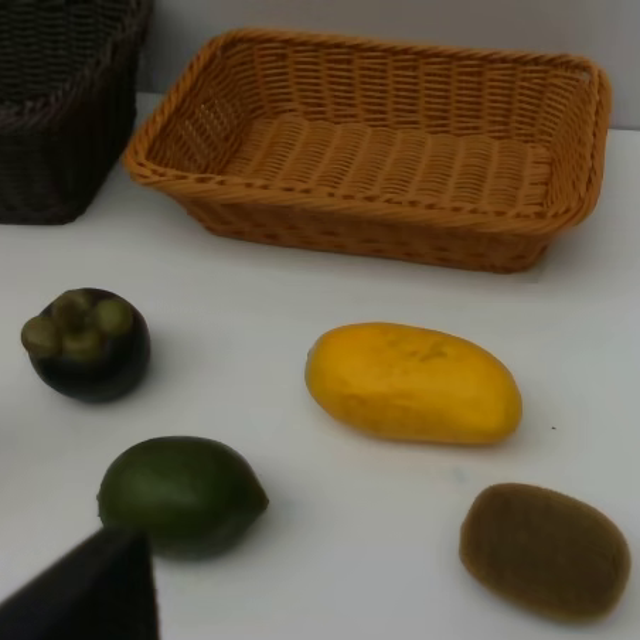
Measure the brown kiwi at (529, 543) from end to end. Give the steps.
True size ≈ 7.5 cm
Edges: (467, 516), (625, 587)
Size in the image = √((625 − 467)² + (587 − 516)²) = 173 px
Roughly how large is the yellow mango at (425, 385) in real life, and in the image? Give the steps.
True size ≈ 11.6 cm
Edges: (305, 369), (520, 399)
Size in the image = √((520 − 305)² + (399 − 369)²) = 217 px
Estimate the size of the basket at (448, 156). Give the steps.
True size ≈ 29.3 cm
Edges: (140, 129), (602, 169)
Size in the image = √((602 − 140)² + (169 − 129)²) = 464 px
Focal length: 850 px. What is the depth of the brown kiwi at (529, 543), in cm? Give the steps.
Distance = focal length × true size / size in the image = 850 × 7.5 / 173 = 36.8 cm
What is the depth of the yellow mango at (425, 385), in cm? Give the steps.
Distance = focal length × true size / size in the image = 850 × 11.6 / 217 = 45.4 cm
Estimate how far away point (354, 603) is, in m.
0.40
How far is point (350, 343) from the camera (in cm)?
45.1
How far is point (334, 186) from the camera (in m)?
0.61
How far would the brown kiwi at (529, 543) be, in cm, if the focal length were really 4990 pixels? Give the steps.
Distance = focal length × true size / size in the image = 4990 × 7.5 / 173 = 216.3 cm
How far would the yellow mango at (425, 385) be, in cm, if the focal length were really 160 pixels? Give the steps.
Distance = focal length × true size / size in the image = 160 × 11.6 / 217 = 8.6 cm
